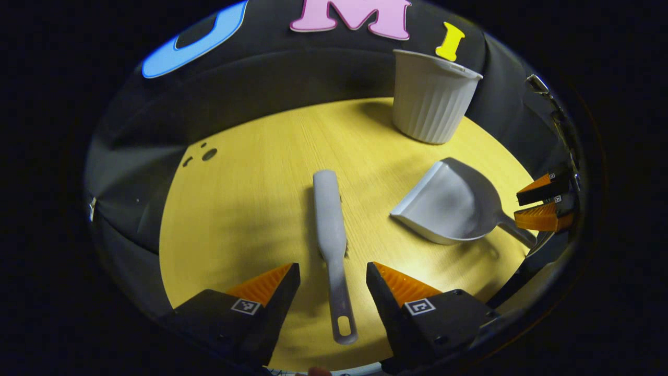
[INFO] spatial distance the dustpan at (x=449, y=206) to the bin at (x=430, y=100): 23.3 cm.
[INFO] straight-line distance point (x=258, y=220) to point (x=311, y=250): 10.5 cm.
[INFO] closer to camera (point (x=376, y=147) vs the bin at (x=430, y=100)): The bin at (x=430, y=100).
